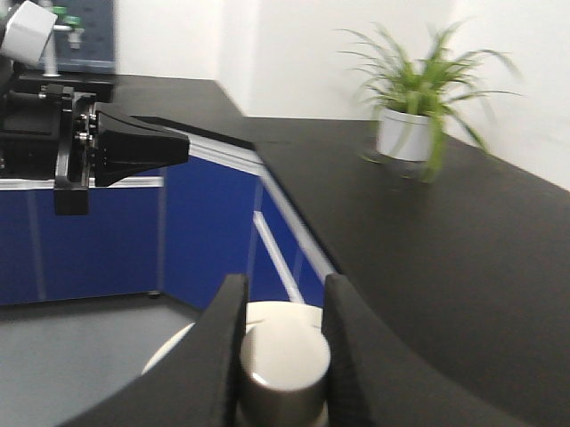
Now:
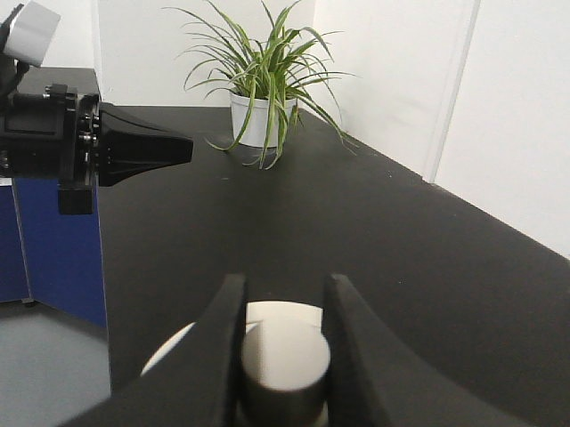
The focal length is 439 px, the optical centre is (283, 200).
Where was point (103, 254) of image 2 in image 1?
[337, 257]
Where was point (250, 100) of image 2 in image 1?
[404, 115]
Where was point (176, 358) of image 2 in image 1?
on the gripper
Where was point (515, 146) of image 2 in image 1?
out of view
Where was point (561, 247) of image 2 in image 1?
out of view
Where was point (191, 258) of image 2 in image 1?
[414, 265]
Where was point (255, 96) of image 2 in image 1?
[409, 112]
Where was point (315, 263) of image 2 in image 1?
[529, 278]
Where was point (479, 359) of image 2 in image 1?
out of view
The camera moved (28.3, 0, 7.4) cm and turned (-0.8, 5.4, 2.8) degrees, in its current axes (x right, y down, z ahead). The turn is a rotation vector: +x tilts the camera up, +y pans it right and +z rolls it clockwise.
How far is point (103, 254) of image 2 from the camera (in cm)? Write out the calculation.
In image 1: (337, 257)
Lens distortion: small
With the camera's turn undone = (337, 257) rotated by (0.8, -5.4, -2.8) degrees = (298, 249)
Disparity in x = 298 - 103 = 195 px
Pixels from centre = 298 - 283 = 15 px
Depth = (focal length · move right - pixels from centre · move ahead) / disparity = (439 · 28.3 - 15 · 7.4) / 195 = (12423.7 - 111) / 195 = 12312.7 / 195 = 63.1 cm
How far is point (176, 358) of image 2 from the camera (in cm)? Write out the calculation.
In image 1: it moves with the camera, so can't triangulate
Estimated depth ≈ 8.0 cm
